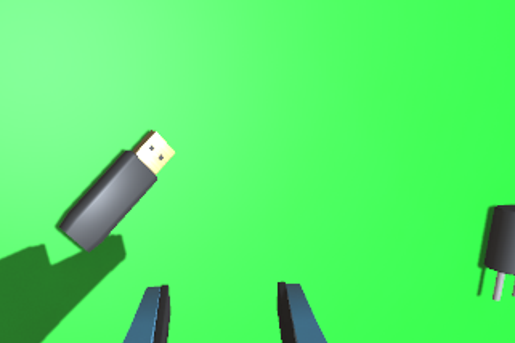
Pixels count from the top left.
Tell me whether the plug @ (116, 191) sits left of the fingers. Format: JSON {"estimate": true}
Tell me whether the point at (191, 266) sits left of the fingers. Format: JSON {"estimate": true}
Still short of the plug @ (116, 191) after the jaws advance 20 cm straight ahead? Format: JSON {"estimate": false}
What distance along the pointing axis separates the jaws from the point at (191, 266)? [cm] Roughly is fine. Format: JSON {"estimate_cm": 8}
